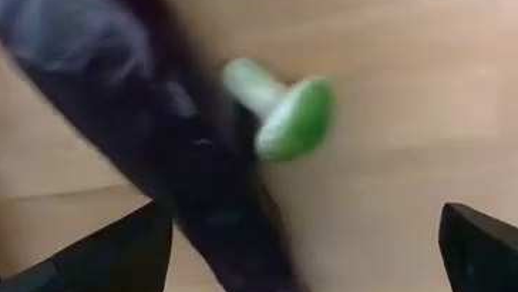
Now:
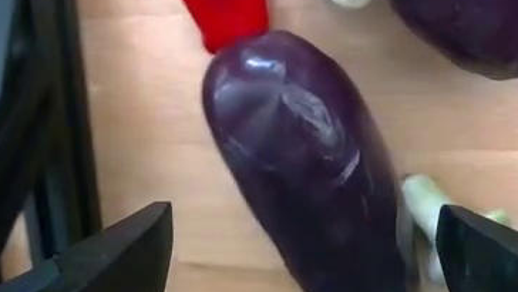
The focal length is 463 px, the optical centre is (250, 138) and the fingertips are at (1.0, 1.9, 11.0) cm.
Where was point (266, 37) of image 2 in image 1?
out of view
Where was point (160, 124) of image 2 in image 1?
out of view
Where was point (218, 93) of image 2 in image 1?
out of view
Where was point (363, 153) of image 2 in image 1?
[158, 38]
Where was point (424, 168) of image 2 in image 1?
[250, 50]
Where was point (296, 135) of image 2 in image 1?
[72, 28]
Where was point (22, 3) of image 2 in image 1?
out of view
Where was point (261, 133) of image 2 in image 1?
[34, 31]
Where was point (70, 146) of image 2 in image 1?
out of view
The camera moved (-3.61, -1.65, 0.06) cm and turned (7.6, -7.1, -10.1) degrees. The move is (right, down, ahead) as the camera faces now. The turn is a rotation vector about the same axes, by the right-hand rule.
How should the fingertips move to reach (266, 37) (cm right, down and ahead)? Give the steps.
Match in image 1: out of view, so can't triangulate
Depth ≈ 12.0 cm
Right of the camera = (x − centre x) × depth / focal length = (266 − 250) × 12.0 / 463 = 0.4 cm
Down from the camera = (y − centre y) × depth / focal length = (37 − 138) × 12.0 / 463 = -2.6 cm
From the fingertips = (right, down, depth) − fingertips = (0.4, -2.6, 12.0) − (1.0, 1.9, 11.0) = (-0.6, -4.5, 1.0) cm
Between the fingers? no
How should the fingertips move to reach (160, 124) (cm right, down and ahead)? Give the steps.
Match in image 1: out of view, so can't triangulate
Depth ≈ 17.6 cm
Right of the camera = (x − centre x) × depth / focal length = (160 − 250) × 17.6 / 463 = -3.4 cm
Down from the camera = (y − centre y) × depth / focal length = (124 − 138) × 17.6 / 463 = -0.5 cm
From the fingertips = (right, down, depth) − fingertips = (-3.4, -0.5, 17.6) − (1.0, 1.9, 11.0) = (-4.4, -2.4, 6.6) cm
Between the fingers? no
